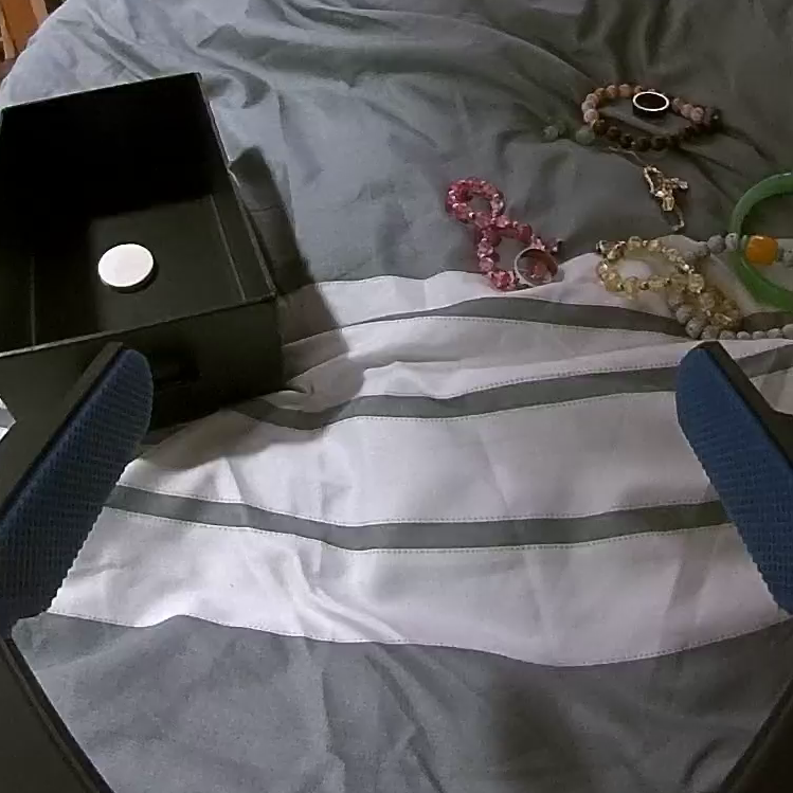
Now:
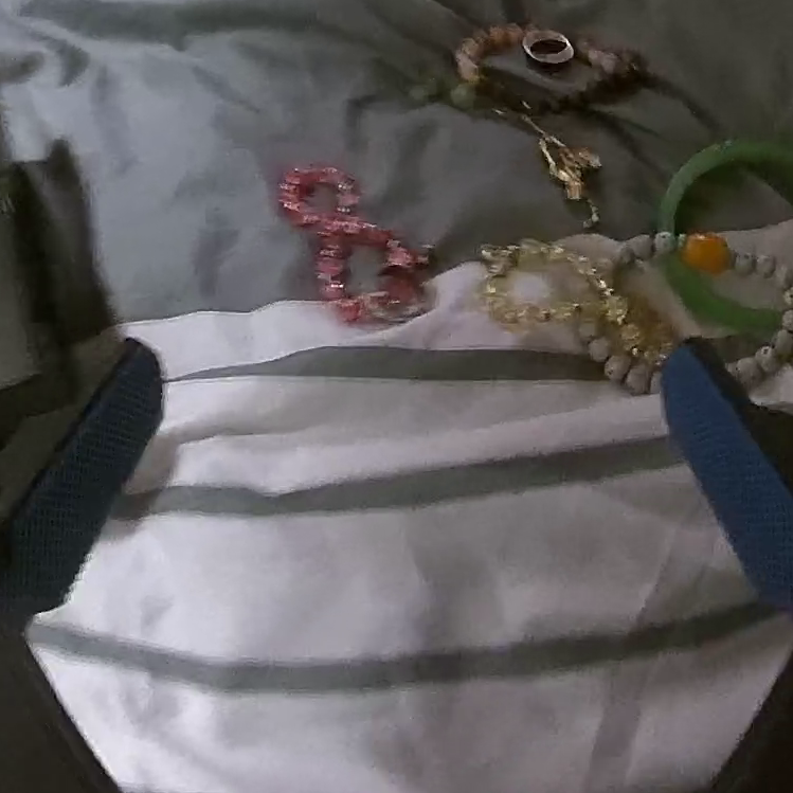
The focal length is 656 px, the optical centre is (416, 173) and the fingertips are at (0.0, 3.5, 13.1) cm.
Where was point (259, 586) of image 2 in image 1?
[424, 469]
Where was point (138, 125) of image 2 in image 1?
[322, 142]
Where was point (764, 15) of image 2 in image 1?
out of view
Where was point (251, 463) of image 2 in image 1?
[424, 379]
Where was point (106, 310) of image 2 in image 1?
[304, 274]
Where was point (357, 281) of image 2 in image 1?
[504, 261]
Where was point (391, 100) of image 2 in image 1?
[530, 135]
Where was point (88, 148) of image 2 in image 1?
[278, 156]
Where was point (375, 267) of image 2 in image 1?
[518, 252]
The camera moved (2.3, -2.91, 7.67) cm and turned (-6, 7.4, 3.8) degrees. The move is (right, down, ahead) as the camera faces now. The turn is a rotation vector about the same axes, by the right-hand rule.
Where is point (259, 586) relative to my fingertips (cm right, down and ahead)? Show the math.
Match in image 1: (424, 469)
Lens distortion: too large to triangulate
Depth by eye ~ 14.7 cm
Right of the camera ~ -4.2 cm
Down from the camera ~ 11.1 cm
Offset = (right, down, depth) - fingertips = (-4.2, 11.1, 14.7) - (0.0, 3.5, 13.1) = (-4.2, 7.6, 1.6) cm
Between the fingers? no
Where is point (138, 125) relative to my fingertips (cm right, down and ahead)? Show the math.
Match in image 1: (322, 142)
Lens distortion: too large to triangulate
Depth by eye ~ 27.6 cm
Right of the camera ~ -12.5 cm
Down from the camera ~ -2.2 cm
Offset = (right, down, depth) - fingertips = (-12.5, -2.2, 27.6) - (0.0, 3.5, 13.1) = (-12.5, -5.7, 14.5) cm
Between the fingers? no
